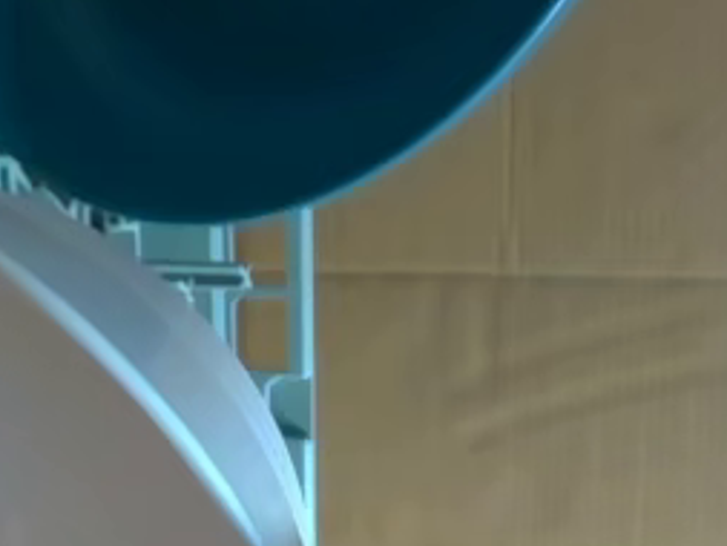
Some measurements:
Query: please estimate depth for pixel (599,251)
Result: 540 mm
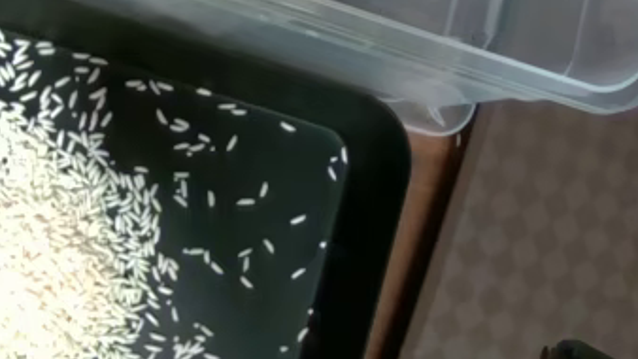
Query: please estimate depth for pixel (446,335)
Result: 286 mm
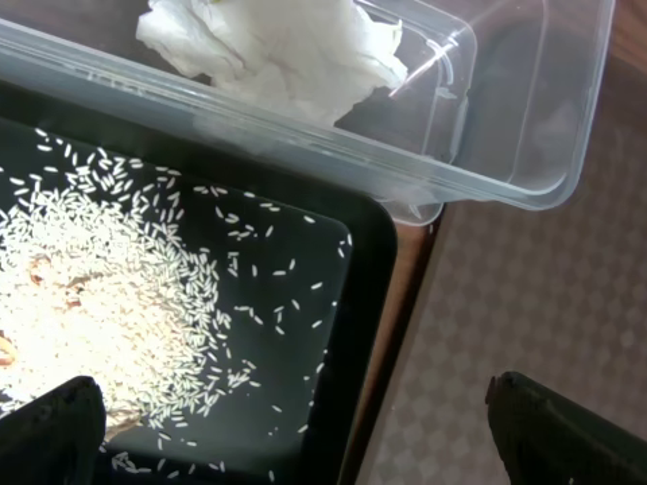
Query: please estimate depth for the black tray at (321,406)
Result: 259 mm
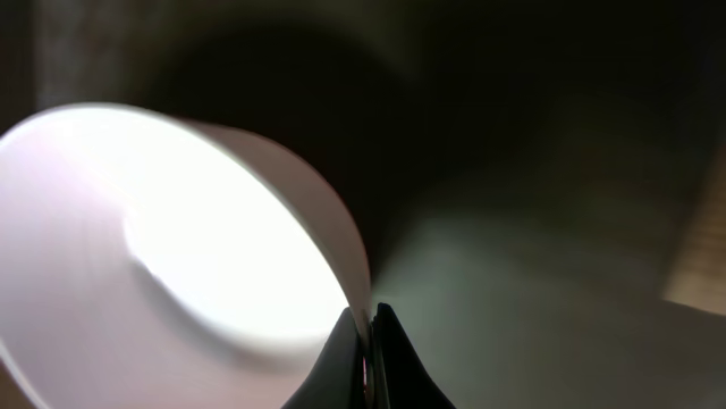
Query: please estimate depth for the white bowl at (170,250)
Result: 139 mm
